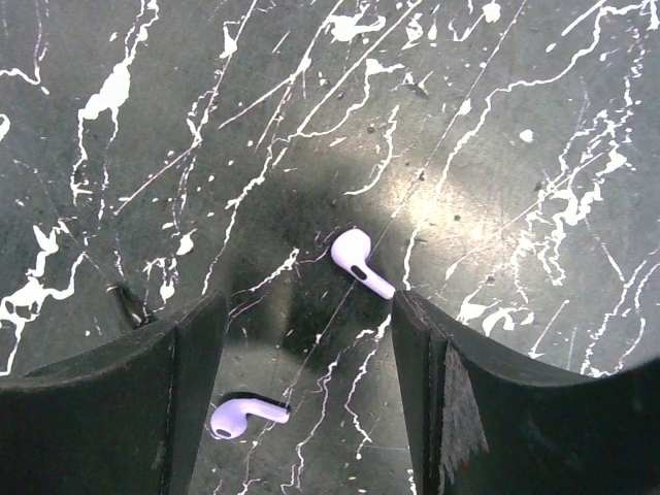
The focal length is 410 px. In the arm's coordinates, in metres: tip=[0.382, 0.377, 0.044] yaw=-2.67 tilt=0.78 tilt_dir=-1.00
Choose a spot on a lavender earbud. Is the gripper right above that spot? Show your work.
Lavender earbud: pixel (230, 417)
Spot straight below the gripper: (315, 284)
Offset right in the picture ≈ -0.036 m
Offset up in the picture ≈ -0.057 m
Picture right, in the arm's axes = (cos(yaw), sin(yaw)) = (cos(-2.67), sin(-2.67)) = (-0.891, -0.454)
Picture up, in the arm's axes = (-sin(yaw), cos(yaw)) = (0.454, -0.891)
Move = offset right × picture right + offset up × picture up = -0.036 × (-0.891, -0.454) + (-0.057) × (0.454, -0.891) = (0.006, 0.067) m
Target = tip + move = (0.382, 0.377) + (0.006, 0.067) = (0.388, 0.444) m
Distance to move = √(0.006² + 0.067²) = 0.067 m
Lined up (within 0.02 m)? 0.067 ≥ 0.02, so no
